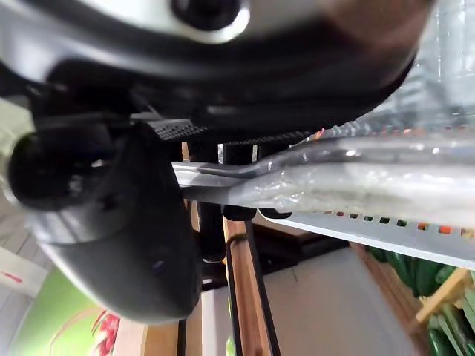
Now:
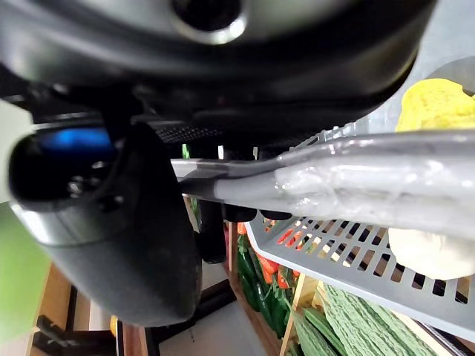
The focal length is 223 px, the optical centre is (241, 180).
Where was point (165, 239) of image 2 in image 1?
on the gripper
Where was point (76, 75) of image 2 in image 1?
on the gripper
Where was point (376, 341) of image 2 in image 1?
out of view
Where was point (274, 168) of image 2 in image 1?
moved
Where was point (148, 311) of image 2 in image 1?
on the gripper
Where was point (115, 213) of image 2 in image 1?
on the gripper
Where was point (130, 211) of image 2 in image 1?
on the gripper
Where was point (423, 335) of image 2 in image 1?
out of view
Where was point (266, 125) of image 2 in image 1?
on the gripper
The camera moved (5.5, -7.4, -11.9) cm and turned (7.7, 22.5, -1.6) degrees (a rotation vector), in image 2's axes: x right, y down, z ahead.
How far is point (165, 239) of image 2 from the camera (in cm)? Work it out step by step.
In image 1: it moves with the camera, so can't triangulate
Depth: about 6.0 cm
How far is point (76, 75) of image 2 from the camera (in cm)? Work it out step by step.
In image 1: it moves with the camera, so can't triangulate
Depth: about 4.2 cm
